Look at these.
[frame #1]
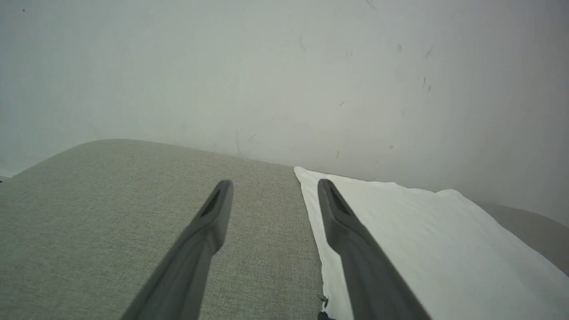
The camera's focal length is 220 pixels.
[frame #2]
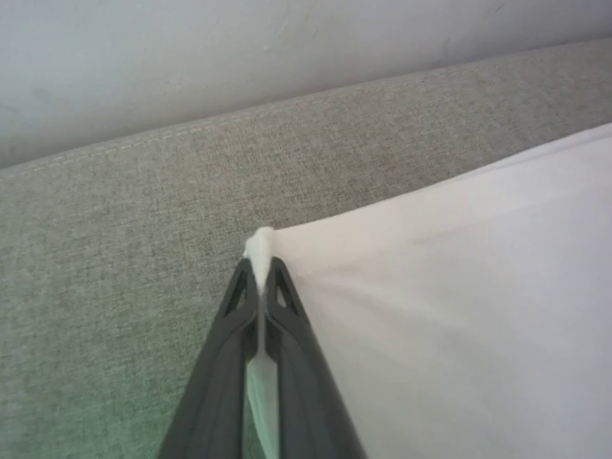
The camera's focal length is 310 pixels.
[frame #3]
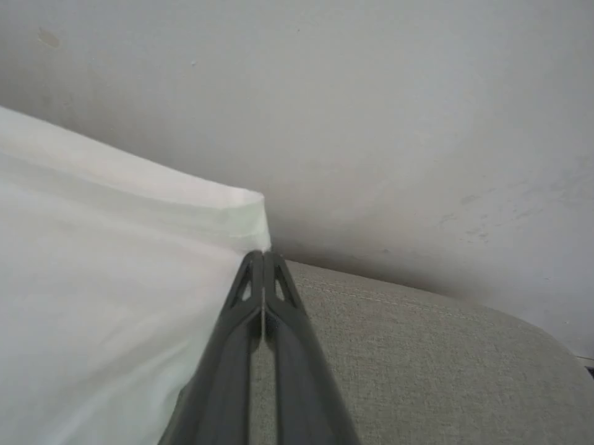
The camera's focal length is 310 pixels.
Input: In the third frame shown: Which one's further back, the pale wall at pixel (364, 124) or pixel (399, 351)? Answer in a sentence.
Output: Checking the pale wall at pixel (364, 124) against pixel (399, 351), the farther from the camera turns out to be pixel (399, 351).
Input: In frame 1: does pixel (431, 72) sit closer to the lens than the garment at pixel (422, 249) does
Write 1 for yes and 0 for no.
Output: 0
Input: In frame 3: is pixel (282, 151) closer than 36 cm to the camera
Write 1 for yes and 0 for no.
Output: 1
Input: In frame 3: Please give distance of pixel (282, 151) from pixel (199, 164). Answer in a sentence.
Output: The estimated distance from pixel (199, 164) to pixel (282, 151) is 6.2 cm.
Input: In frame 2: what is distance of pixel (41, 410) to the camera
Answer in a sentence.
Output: Pixel (41, 410) is at a depth of 9.1 cm.
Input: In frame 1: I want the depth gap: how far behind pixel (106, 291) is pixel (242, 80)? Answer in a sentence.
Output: The front-to-back separation from pixel (106, 291) back to pixel (242, 80) is 33.2 cm.
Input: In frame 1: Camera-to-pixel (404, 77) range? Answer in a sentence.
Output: Relative to the camera, pixel (404, 77) sits at a depth of 47.3 cm.
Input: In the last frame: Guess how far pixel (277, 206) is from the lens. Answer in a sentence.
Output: The camera is separated from pixel (277, 206) by 25.2 cm.
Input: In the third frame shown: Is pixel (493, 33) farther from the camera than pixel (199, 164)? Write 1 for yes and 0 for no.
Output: 0
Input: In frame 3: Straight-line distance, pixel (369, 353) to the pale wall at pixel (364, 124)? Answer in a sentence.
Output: The estimated distance from the pale wall at pixel (364, 124) to pixel (369, 353) is 13.0 cm.
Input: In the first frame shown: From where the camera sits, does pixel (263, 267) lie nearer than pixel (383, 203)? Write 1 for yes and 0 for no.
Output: 1
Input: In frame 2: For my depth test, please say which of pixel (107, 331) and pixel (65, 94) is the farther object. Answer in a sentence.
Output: Of pixel (107, 331) and pixel (65, 94), the more remote from the camera is pixel (65, 94).
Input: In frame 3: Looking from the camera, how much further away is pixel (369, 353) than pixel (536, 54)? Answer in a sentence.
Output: The camera's distance to pixel (369, 353) is greater than its distance to pixel (536, 54) by 5.9 cm.
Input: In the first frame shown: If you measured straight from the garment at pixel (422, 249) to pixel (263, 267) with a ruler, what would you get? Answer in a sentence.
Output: The garment at pixel (422, 249) and pixel (263, 267) sit about 20.0 cm from each other.
